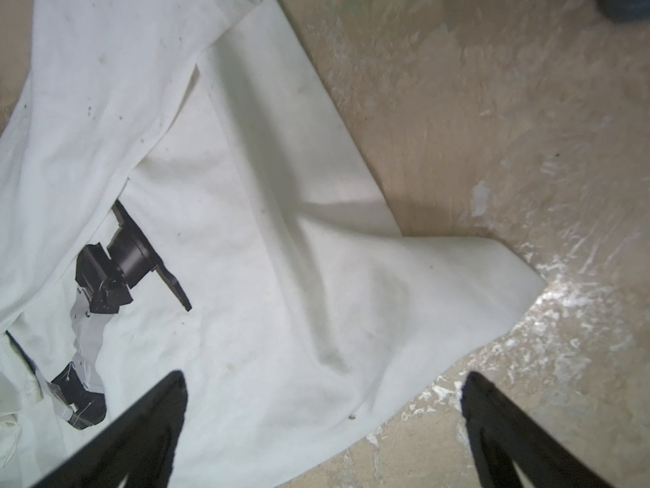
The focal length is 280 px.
Lining my fingers up with the white cloth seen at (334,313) takes a sideways move of 7 millimeters right.
The forward offset of the white cloth from the gripper's fingertips along the gripper's axis is 68 millimeters.
